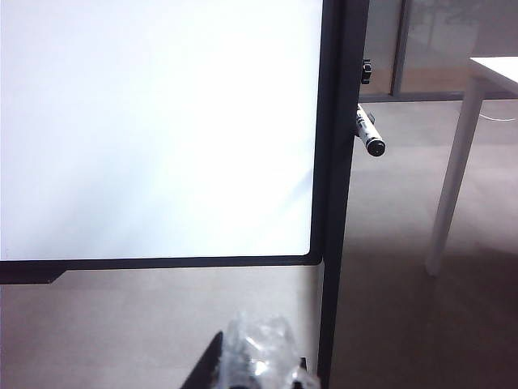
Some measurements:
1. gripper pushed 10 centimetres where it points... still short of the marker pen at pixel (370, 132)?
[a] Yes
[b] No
[a]
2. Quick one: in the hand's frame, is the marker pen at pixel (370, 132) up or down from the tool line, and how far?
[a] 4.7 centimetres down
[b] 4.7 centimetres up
[a]
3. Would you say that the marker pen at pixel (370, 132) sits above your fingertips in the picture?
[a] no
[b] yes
[b]
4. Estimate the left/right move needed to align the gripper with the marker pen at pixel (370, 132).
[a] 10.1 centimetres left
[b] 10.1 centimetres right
[b]
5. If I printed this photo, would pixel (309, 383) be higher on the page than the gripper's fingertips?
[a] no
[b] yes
[a]
